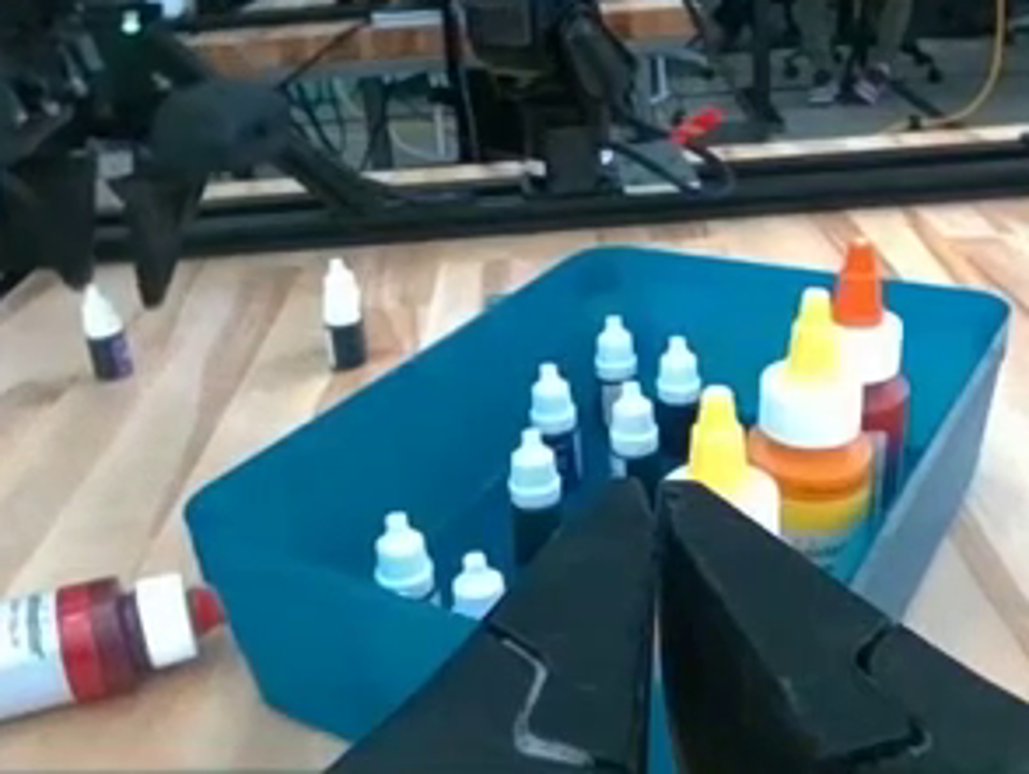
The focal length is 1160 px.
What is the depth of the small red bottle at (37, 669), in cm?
34.3
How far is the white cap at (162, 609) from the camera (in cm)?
35.7
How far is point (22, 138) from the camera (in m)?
0.492
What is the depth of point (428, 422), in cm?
41.6
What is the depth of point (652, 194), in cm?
74.9
